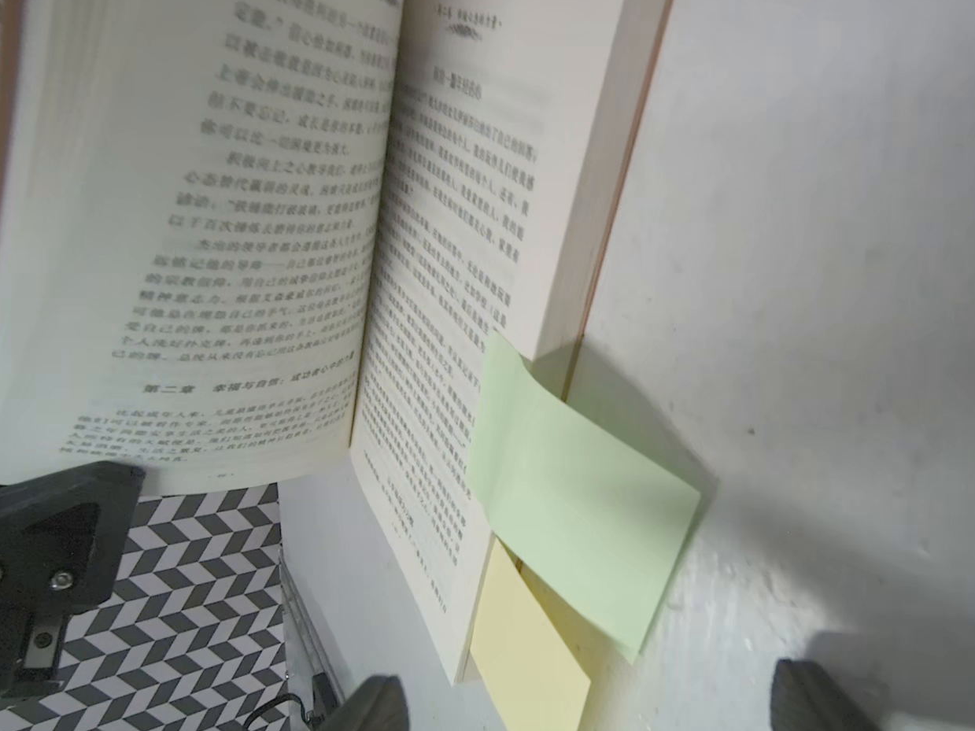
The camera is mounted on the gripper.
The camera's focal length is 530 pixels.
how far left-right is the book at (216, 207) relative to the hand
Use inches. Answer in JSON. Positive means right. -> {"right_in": -3.7}
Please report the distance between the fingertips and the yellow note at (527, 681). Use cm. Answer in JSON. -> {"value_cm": 7.3}
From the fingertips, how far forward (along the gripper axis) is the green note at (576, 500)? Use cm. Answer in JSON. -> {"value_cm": 4.5}
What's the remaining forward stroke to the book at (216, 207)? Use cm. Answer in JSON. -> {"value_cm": 9.5}
